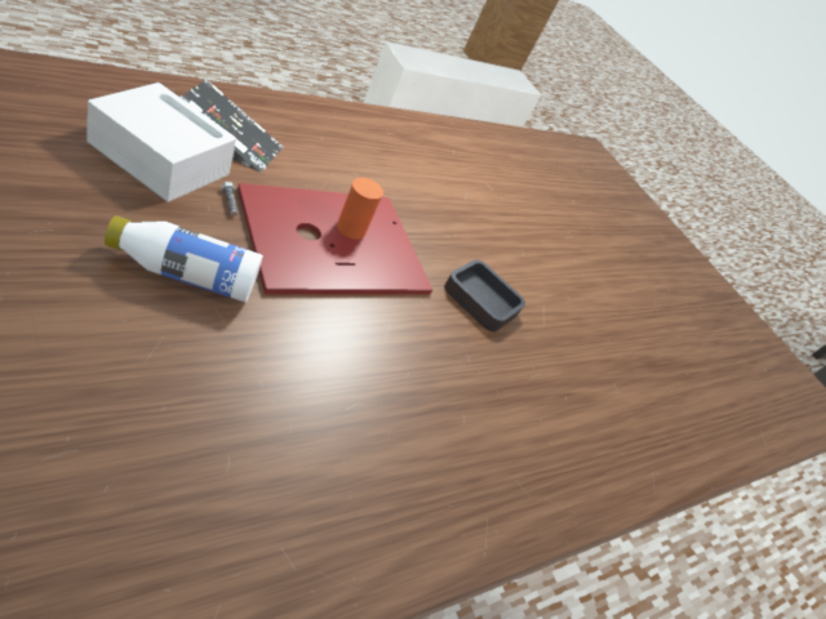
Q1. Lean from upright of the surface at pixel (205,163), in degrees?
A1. 0

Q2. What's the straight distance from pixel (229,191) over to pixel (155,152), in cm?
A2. 9.0

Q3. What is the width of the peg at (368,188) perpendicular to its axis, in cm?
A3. 3.8

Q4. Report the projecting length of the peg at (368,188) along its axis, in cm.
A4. 6.3

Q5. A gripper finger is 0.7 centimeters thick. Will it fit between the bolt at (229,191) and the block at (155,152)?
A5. Yes

